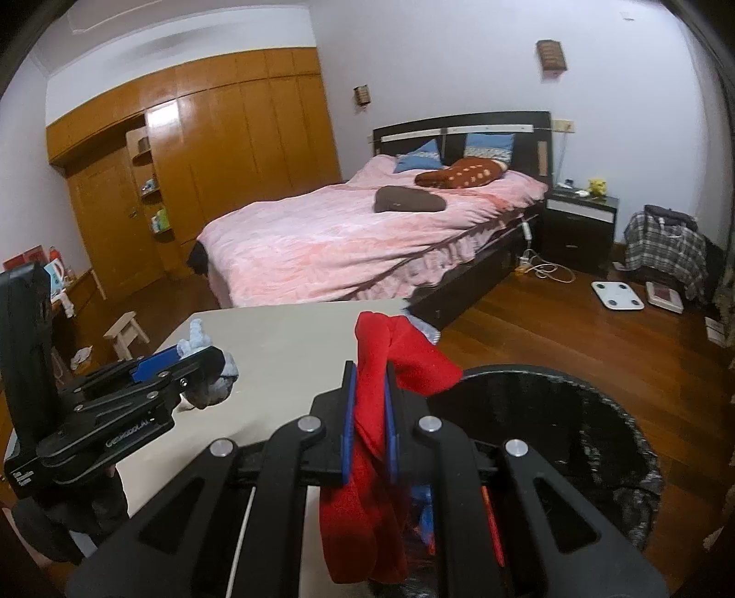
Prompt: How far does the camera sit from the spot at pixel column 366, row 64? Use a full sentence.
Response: The estimated depth of the spot at pixel column 366, row 64 from the camera is 2.298 m.

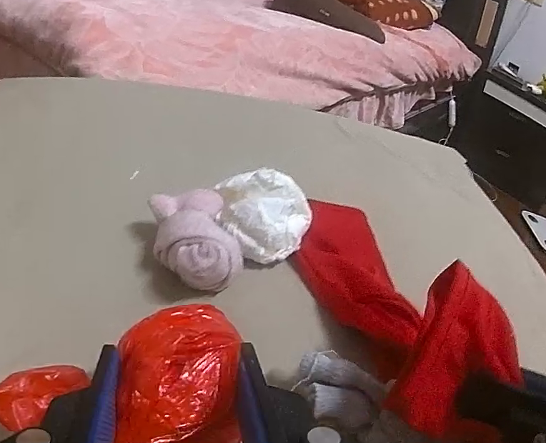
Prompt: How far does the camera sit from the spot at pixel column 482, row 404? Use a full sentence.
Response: The estimated depth of the spot at pixel column 482, row 404 from the camera is 0.136 m.

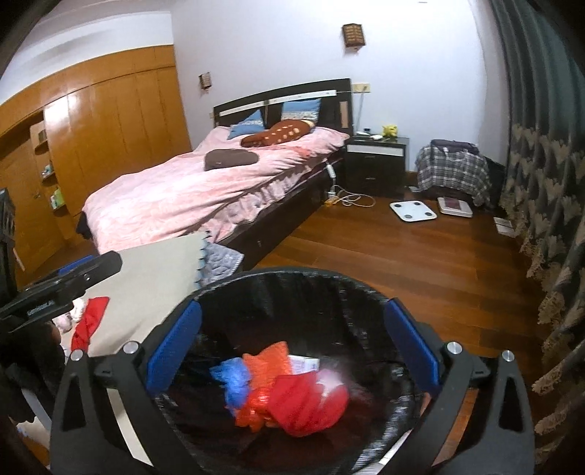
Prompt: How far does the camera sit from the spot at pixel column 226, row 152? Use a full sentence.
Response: The estimated depth of the spot at pixel column 226, row 152 from the camera is 1.200 m.

